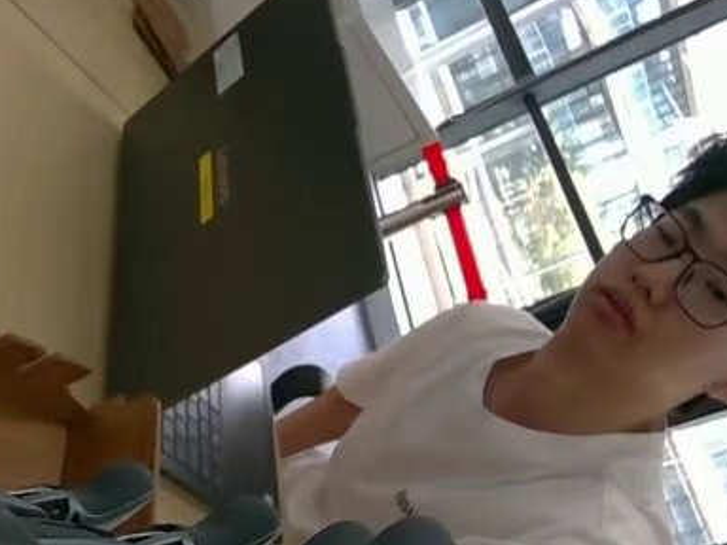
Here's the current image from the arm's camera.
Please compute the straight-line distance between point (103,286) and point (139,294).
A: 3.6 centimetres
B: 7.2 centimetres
A
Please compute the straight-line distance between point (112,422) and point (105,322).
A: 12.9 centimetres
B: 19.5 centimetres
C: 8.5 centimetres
B
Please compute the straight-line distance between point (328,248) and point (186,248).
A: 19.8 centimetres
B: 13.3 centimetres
B
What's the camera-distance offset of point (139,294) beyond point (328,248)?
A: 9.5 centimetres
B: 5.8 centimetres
A
